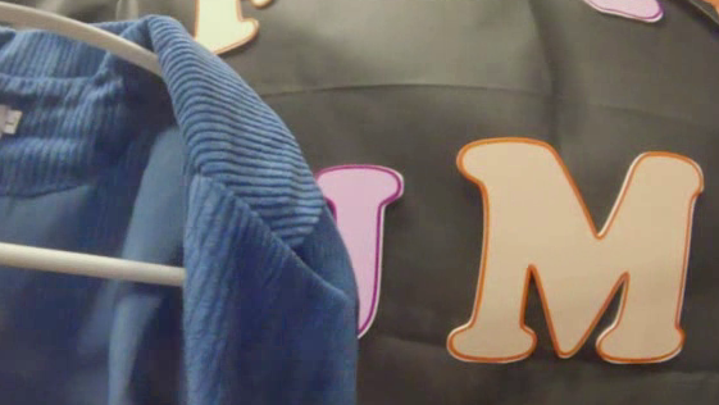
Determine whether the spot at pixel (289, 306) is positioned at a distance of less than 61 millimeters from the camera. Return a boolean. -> False
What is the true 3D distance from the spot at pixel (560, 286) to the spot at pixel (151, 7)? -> 1004 millimeters
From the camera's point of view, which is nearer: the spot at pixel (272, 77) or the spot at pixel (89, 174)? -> The spot at pixel (89, 174)
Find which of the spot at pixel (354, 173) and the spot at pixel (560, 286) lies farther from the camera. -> The spot at pixel (354, 173)
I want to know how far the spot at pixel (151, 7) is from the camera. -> 780 millimeters
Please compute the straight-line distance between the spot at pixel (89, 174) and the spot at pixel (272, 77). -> 547 millimeters
